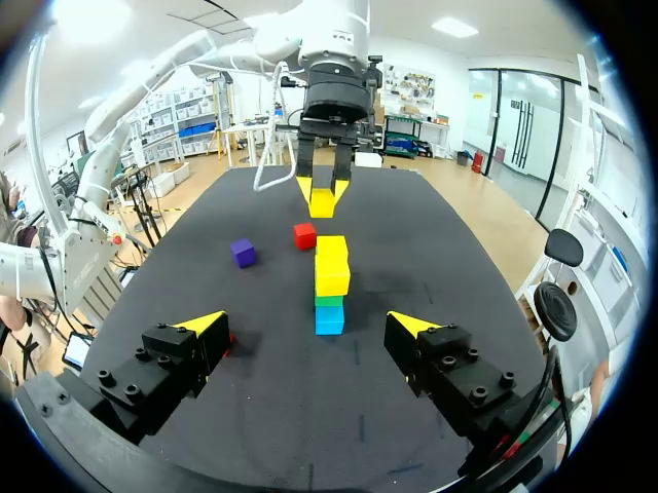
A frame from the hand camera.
Prompt: Does sliding the purple cube at <243, 251> across to the yellow cube at <332, 269> bring it closer to the camera or take it farther from the camera?
Response: Closer.

Prompt: Is the width of the yellow cube at <332, 269> greater than 1.5 cm? True or false?
Response: True.

Prompt: Hey, the place where the green cube at <321, 300> is: how would the red cube at <304, 231> have to move to get there, in the camera's left/right, up/down and forward/back? [cm]
Response: 2.3 cm right, then 7.8 cm down, then 12.5 cm back.

Prompt: In terms of distance from the camera, is the red cube at <304, 231> closer or farther than the blue cube at <330, 317>?
Response: Farther.

